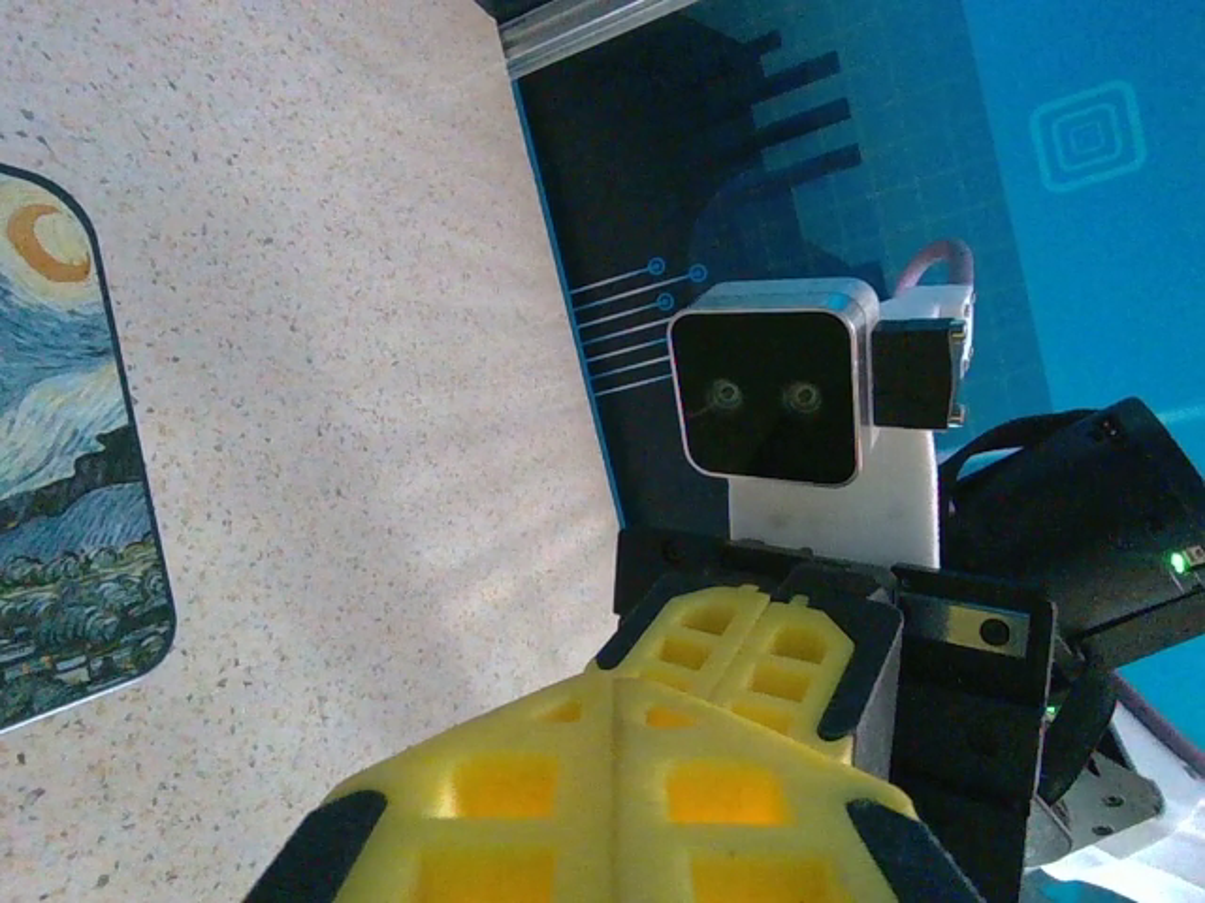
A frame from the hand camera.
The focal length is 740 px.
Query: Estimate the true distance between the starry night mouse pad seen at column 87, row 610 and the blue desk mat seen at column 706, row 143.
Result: 0.676 m
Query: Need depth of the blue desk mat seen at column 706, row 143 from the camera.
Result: 0.712 m
